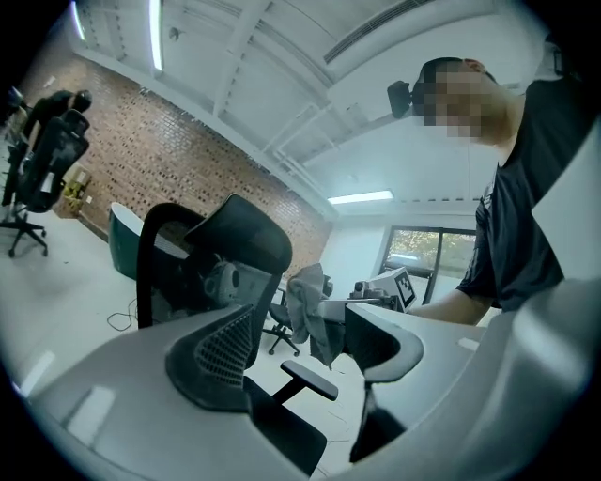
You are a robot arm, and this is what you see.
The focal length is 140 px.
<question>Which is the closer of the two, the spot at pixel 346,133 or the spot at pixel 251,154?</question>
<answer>The spot at pixel 346,133.</answer>
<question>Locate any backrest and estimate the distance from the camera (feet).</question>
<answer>239,240, 1.2 feet</answer>
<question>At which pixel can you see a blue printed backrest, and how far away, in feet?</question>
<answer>I'd need a view that shows the blue printed backrest, and this one doesn't.</answer>
